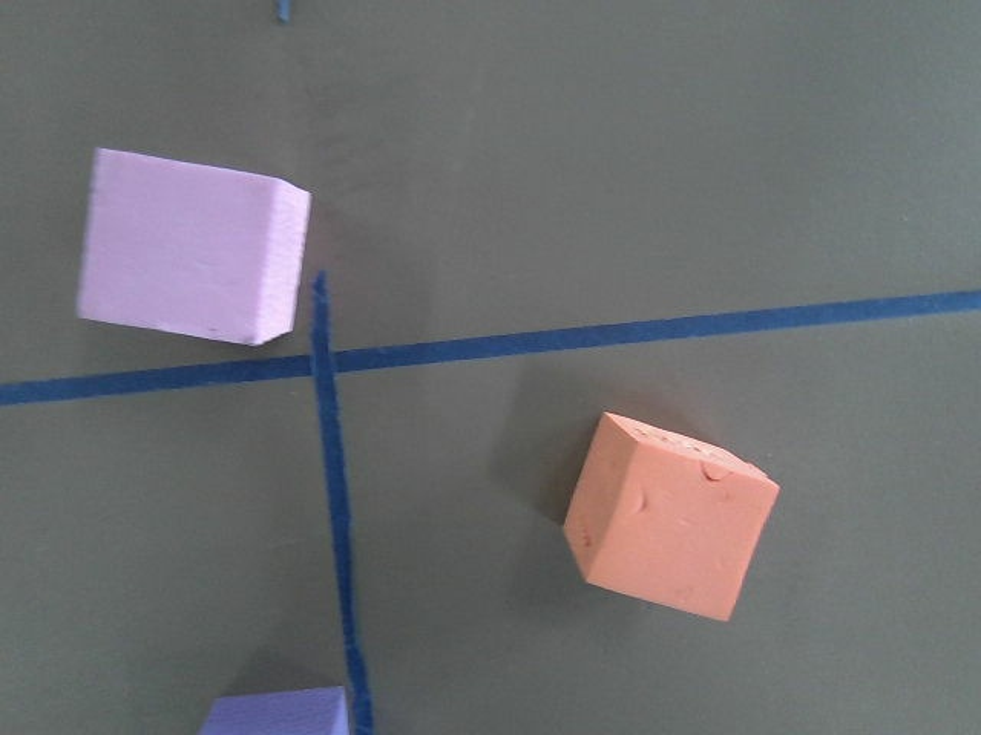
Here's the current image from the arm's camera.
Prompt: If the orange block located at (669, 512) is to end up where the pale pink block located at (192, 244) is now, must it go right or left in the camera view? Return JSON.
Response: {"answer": "left"}

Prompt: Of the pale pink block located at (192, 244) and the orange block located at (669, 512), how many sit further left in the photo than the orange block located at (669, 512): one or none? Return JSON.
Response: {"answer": "one"}

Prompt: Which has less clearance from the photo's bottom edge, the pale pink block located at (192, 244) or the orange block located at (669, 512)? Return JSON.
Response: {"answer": "the orange block"}

